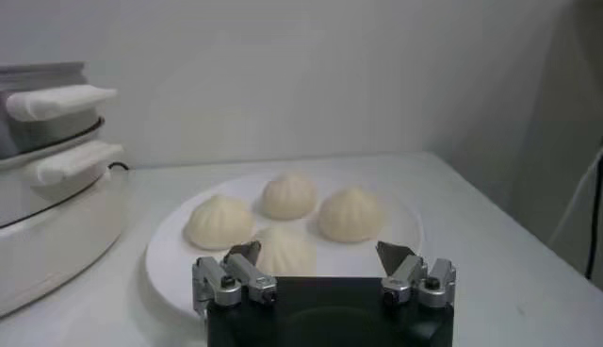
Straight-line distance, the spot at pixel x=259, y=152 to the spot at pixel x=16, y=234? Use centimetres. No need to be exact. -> Approximately 41 centimeters.
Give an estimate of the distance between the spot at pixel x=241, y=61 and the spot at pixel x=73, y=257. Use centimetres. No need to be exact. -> Approximately 40 centimeters.
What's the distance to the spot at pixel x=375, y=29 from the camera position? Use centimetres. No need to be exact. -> Approximately 54 centimeters.
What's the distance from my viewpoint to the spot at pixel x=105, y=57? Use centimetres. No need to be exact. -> Approximately 56 centimeters.
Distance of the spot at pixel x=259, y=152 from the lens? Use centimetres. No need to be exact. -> Approximately 64 centimeters.
